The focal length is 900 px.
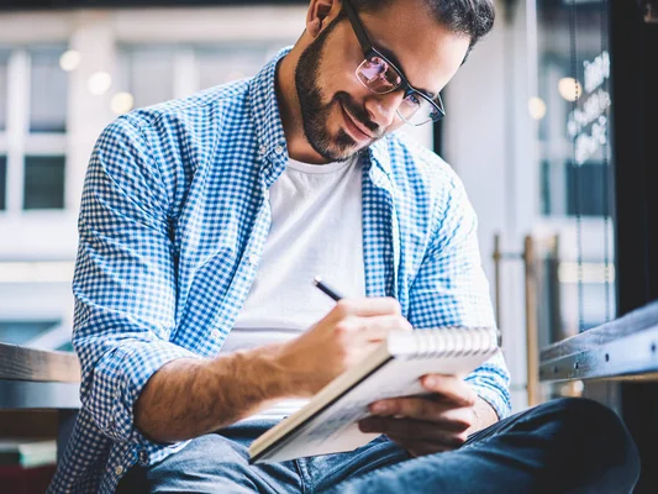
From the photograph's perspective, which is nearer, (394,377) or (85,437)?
(394,377)

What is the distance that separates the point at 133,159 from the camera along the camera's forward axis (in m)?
1.37

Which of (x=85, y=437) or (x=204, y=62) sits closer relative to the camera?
(x=85, y=437)

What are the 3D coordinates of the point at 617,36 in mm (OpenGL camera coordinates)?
(603, 439, -1872)

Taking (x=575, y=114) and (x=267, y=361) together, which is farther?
(x=575, y=114)

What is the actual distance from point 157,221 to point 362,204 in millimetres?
367

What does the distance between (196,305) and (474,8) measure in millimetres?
642

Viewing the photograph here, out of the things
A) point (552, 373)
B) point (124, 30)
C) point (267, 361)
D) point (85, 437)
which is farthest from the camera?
point (124, 30)

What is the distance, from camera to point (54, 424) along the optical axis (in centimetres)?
247

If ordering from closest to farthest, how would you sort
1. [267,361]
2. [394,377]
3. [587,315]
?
[394,377] < [267,361] < [587,315]

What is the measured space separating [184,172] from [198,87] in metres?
4.29

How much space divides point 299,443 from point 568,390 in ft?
8.25

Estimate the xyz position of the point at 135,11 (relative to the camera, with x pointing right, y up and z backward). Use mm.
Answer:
(-1070, 1299, -4966)

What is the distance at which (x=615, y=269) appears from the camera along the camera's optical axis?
5.97ft

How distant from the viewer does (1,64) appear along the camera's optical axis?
5.65m

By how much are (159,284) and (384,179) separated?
1.51ft

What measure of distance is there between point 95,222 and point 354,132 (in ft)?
1.41

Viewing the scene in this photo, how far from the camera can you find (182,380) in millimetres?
1089

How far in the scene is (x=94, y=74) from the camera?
521 cm

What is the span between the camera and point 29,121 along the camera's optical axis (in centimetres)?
564

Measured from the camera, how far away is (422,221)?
1569mm

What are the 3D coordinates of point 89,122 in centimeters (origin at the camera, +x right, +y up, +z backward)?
(-139, 72, -523)

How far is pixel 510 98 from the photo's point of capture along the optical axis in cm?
402
